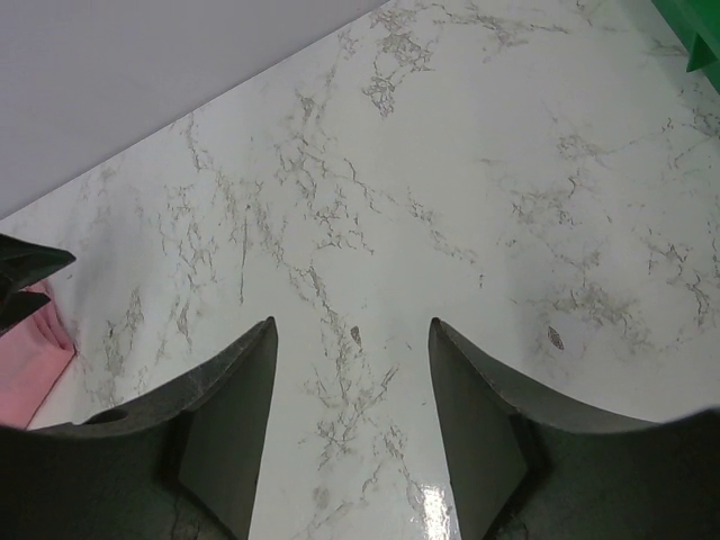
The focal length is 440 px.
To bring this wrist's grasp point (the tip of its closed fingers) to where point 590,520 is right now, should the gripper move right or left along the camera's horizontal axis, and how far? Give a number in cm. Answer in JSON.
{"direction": "right", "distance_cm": 3.1}

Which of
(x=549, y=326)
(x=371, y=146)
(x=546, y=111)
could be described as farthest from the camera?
(x=371, y=146)

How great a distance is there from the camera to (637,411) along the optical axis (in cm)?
21.3

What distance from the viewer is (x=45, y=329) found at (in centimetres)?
49.5

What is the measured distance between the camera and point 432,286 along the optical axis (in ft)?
0.956

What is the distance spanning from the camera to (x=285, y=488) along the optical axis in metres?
0.295

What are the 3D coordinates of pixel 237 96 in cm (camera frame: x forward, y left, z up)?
(49.2, 13.5, 19.7)

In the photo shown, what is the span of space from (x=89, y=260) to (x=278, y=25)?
1.166 ft

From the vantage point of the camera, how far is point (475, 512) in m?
0.095

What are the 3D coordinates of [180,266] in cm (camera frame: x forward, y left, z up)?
(43.8, 17.7, 0.5)

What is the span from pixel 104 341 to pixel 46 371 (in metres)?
0.073

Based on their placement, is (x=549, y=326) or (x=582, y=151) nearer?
(x=549, y=326)

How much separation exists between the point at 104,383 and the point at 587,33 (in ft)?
1.685

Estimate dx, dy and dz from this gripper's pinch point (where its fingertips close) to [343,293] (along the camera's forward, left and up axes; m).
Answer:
(0.177, 0.009, 0.004)

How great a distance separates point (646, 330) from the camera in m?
0.222

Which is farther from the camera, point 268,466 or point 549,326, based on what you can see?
point 268,466

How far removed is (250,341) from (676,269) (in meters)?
0.220

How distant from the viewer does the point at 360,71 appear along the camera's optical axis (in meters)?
0.402

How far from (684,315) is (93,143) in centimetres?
66.0

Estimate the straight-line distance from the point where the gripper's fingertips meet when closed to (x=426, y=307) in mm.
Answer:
147

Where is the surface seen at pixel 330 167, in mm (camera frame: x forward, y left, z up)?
(379, 24, 89)

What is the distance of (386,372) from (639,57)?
0.256 meters

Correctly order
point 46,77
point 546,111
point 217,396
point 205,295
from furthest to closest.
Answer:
1. point 46,77
2. point 205,295
3. point 546,111
4. point 217,396

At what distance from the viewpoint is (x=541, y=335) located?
9.72 inches

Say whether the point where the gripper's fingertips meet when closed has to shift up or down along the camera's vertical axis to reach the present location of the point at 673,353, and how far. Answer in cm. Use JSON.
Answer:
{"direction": "down", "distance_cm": 2.0}

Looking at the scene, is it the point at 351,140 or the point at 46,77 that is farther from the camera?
the point at 46,77

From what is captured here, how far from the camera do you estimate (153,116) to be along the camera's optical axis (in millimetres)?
541
